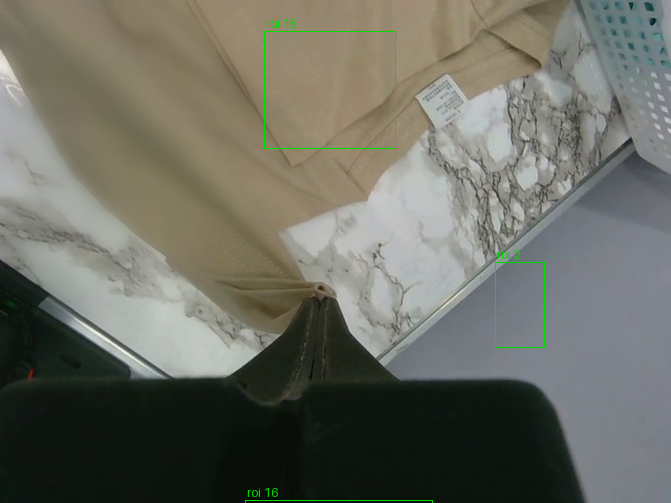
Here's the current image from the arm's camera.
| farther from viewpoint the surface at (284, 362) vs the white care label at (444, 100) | The white care label at (444, 100) |
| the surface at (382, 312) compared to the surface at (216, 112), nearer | The surface at (216, 112) |
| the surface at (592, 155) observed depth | 15 in |
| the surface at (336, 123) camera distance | 11 in |
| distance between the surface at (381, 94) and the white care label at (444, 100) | 2 in |
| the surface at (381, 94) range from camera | 11 in |
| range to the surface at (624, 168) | 16 in |
